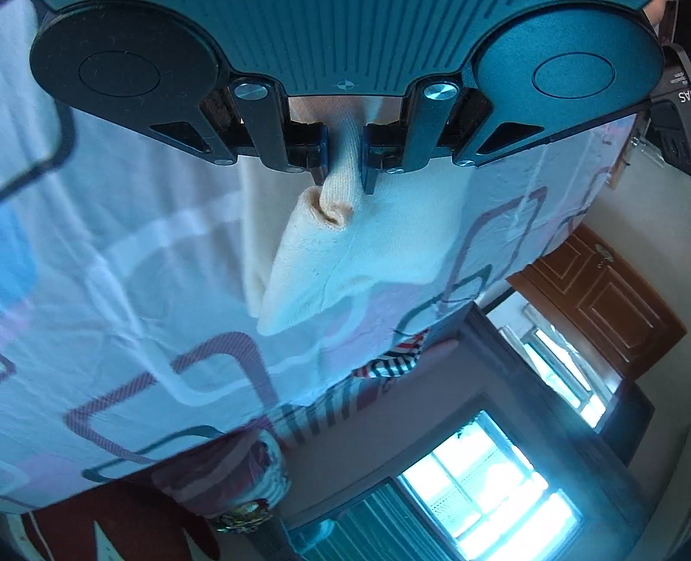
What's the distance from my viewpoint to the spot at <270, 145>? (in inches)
Approx. 3.1 inches.

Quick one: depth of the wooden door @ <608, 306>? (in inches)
Approx. 79.1 inches.

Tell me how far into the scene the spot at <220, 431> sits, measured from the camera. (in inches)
Approx. 16.3 inches.

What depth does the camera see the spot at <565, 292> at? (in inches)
Approx. 93.3 inches.

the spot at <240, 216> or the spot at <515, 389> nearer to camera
The spot at <240, 216>.

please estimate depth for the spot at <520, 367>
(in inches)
Approx. 77.3 inches.

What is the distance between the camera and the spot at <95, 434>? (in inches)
Approx. 9.9 inches.

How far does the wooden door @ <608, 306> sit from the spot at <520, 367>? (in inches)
Approx. 40.5 inches.

